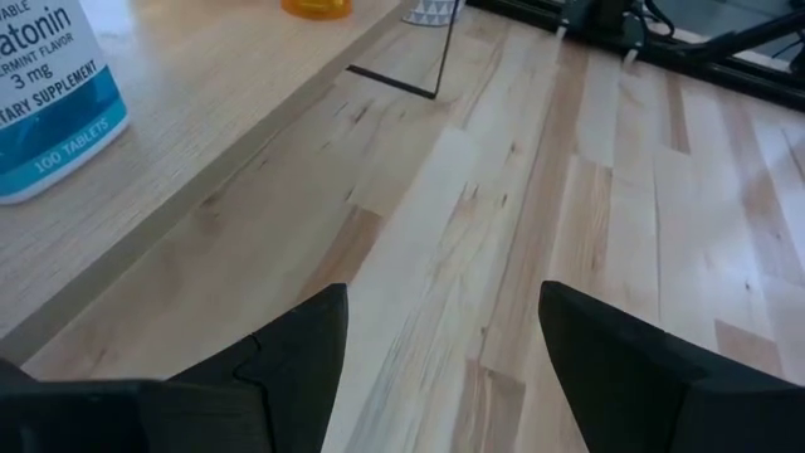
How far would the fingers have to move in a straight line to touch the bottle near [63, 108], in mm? Close to 119 millimetres.
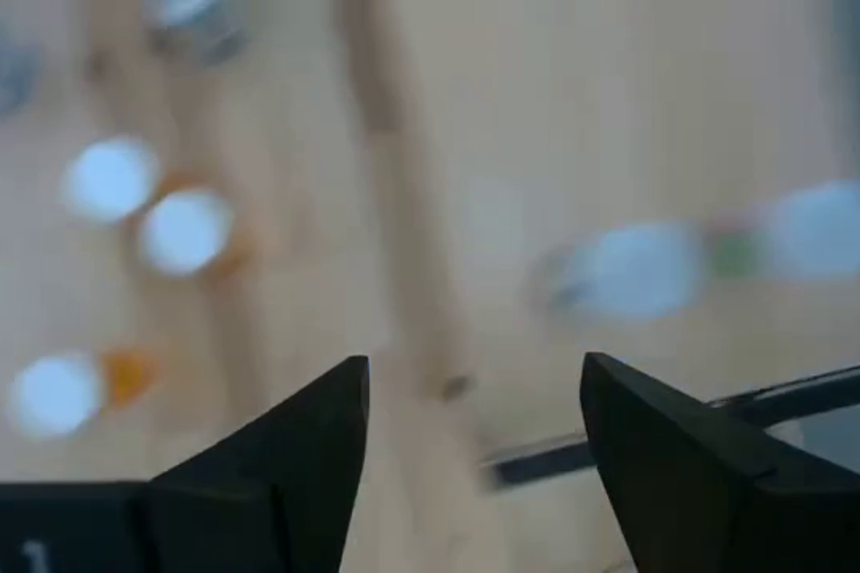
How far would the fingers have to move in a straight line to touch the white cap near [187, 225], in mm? Close to 248 millimetres.
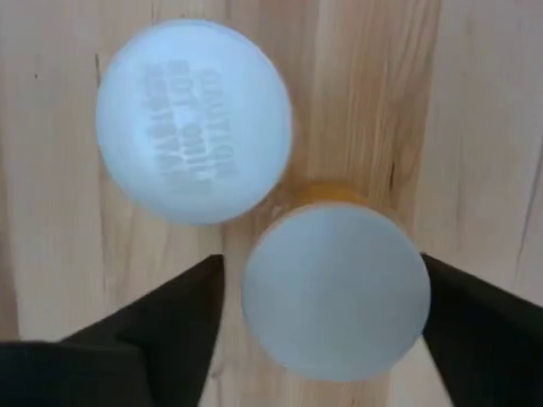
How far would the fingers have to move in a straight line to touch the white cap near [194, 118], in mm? Close to 57 millimetres.
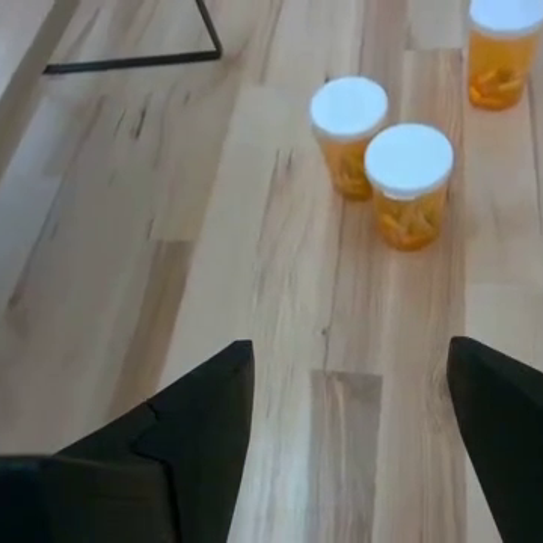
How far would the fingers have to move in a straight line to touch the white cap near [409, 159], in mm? Close to 169 millimetres.
